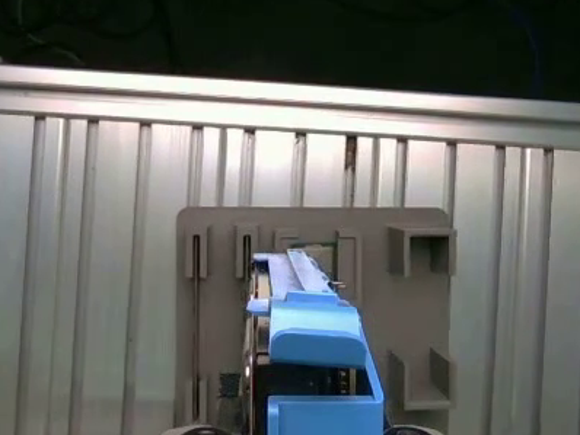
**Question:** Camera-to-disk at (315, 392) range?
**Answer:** Approximately 4.7 inches

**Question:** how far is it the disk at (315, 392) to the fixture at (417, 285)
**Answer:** Approximately 13.6 inches

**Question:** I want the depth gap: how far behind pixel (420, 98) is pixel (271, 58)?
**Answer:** Approximately 31.9 inches

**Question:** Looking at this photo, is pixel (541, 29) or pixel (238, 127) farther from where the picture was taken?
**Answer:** Pixel (541, 29)

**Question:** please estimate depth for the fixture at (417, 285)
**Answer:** Approximately 17.8 inches

